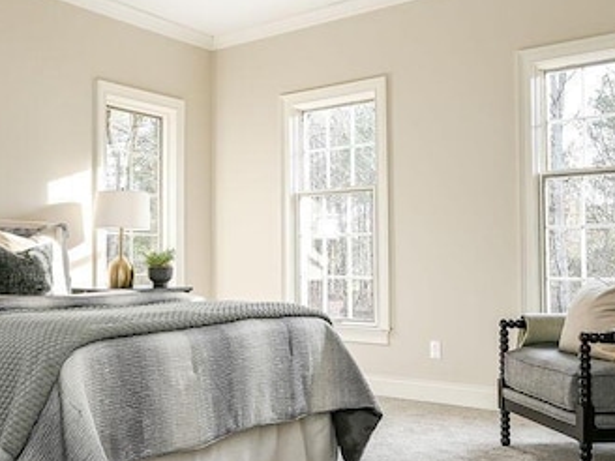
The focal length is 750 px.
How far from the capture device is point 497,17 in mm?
5007

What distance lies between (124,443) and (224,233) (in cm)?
394

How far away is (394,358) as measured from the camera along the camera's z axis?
17.4 feet

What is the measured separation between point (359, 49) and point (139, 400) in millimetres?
3808

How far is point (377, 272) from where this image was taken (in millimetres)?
5384

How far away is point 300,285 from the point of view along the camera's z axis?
581 centimetres

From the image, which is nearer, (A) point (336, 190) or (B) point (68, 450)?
(B) point (68, 450)

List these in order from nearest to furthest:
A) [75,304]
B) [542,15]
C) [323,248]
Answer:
1. [75,304]
2. [542,15]
3. [323,248]

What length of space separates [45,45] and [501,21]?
2.95 metres

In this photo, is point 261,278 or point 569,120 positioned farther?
point 261,278

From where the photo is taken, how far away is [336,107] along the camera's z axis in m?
5.72

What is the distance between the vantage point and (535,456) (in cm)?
371

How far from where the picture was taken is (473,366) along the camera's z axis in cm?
499

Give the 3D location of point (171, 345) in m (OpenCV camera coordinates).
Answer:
(-0.46, 0.39, 2.49)

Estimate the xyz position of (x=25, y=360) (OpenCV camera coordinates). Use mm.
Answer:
(-833, 387, 2107)

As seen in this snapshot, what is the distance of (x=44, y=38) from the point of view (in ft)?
15.7

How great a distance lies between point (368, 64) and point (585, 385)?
2965mm

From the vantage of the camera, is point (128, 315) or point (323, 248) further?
point (323, 248)

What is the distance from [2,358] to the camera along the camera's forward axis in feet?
7.08

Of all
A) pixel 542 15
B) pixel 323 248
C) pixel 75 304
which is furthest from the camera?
pixel 323 248

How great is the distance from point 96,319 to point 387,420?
2471 millimetres

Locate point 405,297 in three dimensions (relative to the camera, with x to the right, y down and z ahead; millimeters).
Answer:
(658, 458, 5271)

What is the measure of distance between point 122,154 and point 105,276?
3.14 feet
